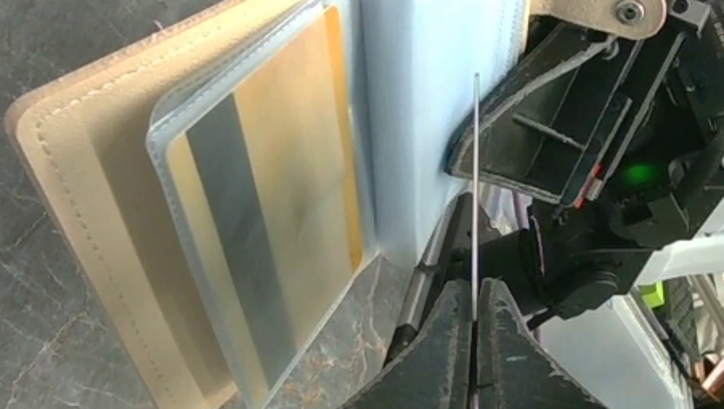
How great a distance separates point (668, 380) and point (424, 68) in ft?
2.87

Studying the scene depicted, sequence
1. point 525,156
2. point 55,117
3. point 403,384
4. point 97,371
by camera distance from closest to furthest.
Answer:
1. point 403,384
2. point 55,117
3. point 525,156
4. point 97,371

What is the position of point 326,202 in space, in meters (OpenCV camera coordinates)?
(-0.008, 0.000, 0.178)

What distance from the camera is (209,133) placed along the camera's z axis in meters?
0.13

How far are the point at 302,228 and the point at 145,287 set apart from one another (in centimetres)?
4.0

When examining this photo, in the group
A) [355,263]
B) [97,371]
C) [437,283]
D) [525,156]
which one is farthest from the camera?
[437,283]

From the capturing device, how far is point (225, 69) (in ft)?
0.42

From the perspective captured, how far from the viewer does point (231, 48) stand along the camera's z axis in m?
0.13

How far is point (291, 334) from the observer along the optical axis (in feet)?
0.60

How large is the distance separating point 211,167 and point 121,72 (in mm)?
22

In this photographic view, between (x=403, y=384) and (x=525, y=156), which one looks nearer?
(x=403, y=384)

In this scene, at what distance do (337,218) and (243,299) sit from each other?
1.53 inches

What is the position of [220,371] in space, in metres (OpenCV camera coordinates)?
(-0.033, 0.040, 0.176)

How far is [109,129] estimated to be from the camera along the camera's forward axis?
0.12m

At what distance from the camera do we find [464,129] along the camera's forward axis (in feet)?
0.69

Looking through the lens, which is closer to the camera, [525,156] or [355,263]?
[355,263]

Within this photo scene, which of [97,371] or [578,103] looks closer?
[578,103]

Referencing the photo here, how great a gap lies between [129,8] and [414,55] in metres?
0.25

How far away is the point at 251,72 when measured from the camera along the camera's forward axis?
0.13 m

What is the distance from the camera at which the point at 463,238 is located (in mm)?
543

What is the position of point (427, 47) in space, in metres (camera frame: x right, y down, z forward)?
(0.016, -0.038, 0.166)

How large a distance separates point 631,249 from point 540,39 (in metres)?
0.22

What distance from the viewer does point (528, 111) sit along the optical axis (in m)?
0.24
